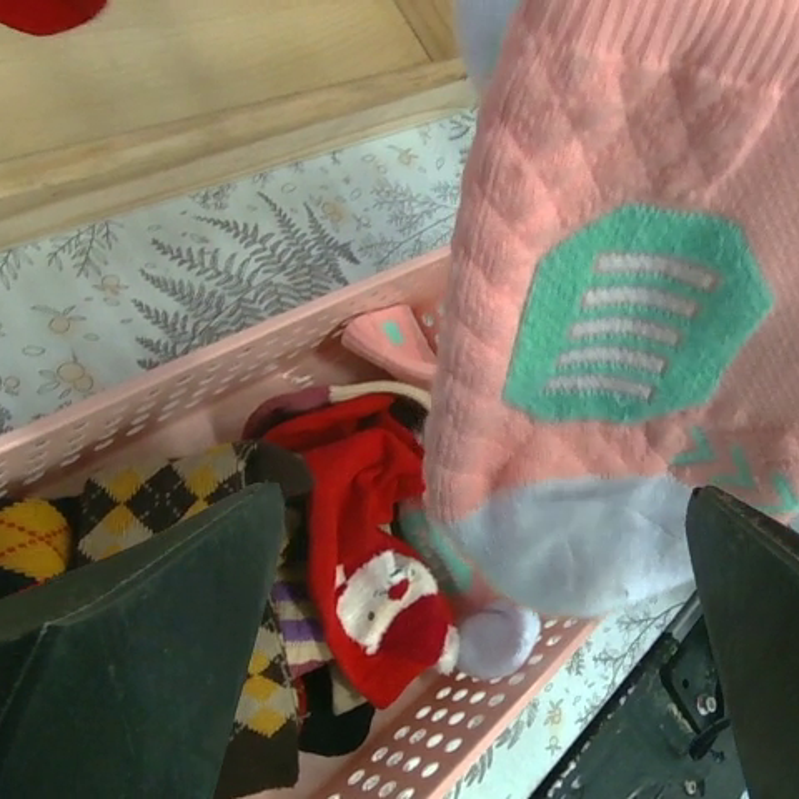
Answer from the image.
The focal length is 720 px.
Q1. Which way should the pink sock located at x=734, y=212 slide to get farther from the centre of the photo, right or left?
1. right
2. left
A1. 1

Q2. If you were moving the pink sock located at x=734, y=212 instead, would you move it left or right, as the camera sees it, to put it dead centre?
1. left
2. right
A2. 1

